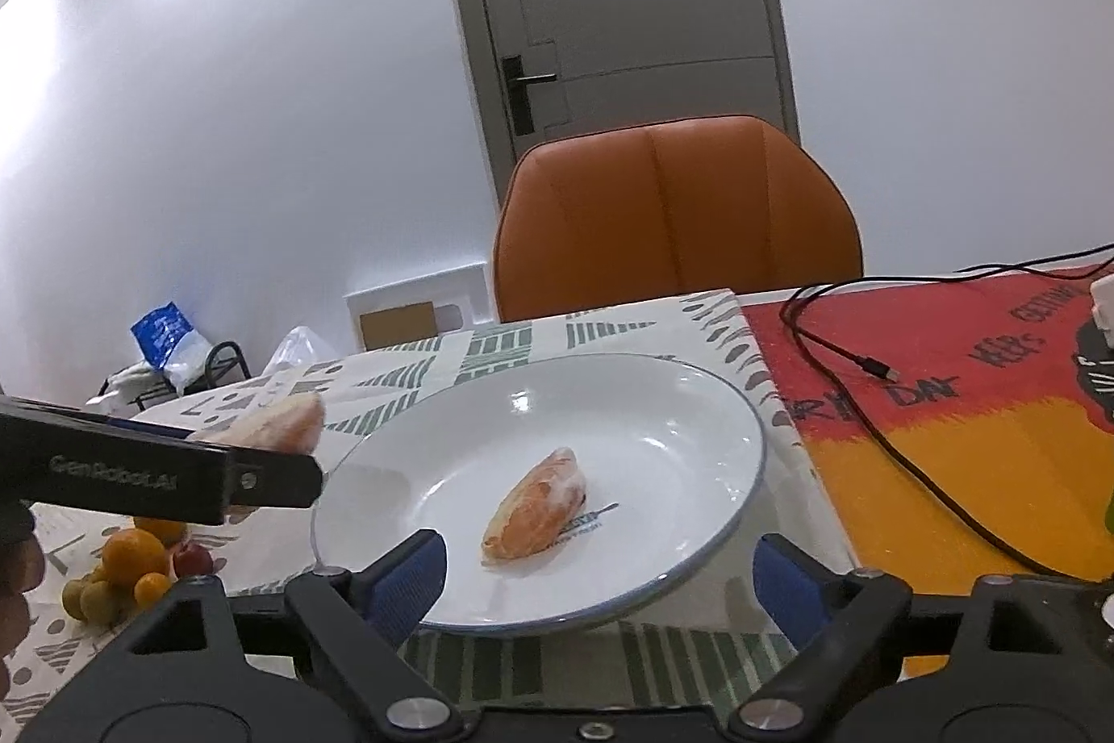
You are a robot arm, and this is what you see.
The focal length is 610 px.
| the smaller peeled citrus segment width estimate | 0.030m |
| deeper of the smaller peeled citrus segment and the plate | The plate |
